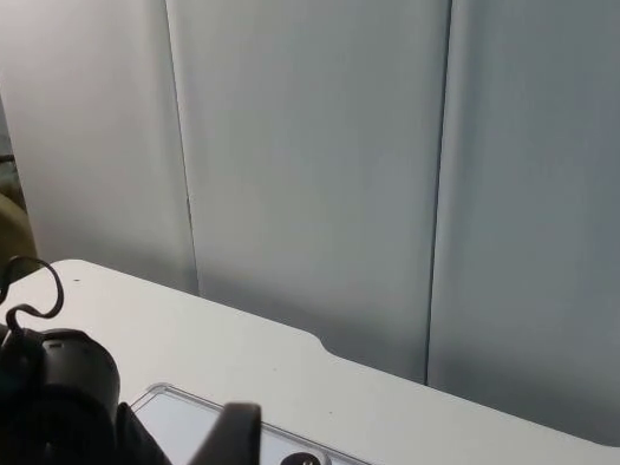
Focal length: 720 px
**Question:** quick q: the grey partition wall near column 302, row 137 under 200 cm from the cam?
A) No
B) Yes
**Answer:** B) Yes

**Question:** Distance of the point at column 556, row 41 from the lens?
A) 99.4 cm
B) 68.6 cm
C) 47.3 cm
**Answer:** B) 68.6 cm

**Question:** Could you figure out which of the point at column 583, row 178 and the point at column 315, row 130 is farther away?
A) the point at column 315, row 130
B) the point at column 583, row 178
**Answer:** A) the point at column 315, row 130

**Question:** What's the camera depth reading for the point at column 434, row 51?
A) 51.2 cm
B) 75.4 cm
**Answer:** B) 75.4 cm

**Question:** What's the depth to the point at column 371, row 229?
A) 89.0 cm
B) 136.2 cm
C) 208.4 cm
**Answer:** A) 89.0 cm

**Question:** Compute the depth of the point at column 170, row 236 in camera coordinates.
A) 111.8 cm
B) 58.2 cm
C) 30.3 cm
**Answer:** A) 111.8 cm

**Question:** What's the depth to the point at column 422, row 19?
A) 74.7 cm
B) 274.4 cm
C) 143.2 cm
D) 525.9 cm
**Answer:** A) 74.7 cm

